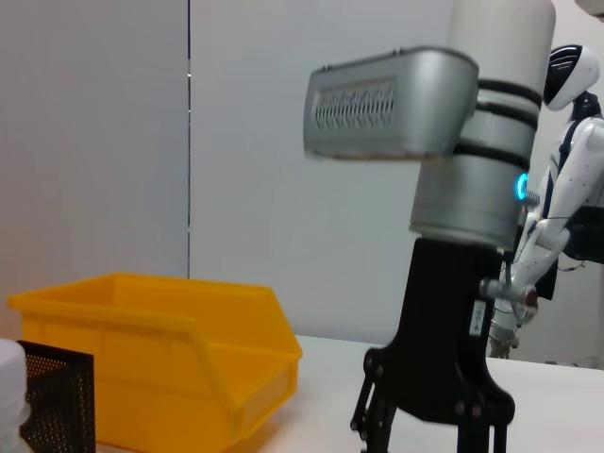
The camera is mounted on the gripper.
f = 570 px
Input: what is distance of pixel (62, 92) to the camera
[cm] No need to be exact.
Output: Roughly 62 cm.
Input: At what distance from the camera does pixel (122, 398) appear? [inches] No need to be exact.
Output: 18 in, roughly.
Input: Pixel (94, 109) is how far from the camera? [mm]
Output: Pixel (94, 109) sits about 672 mm away.
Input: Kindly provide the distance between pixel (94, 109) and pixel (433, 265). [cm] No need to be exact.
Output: Around 50 cm.
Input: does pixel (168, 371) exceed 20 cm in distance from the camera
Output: Yep.
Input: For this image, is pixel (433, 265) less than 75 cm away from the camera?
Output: Yep.
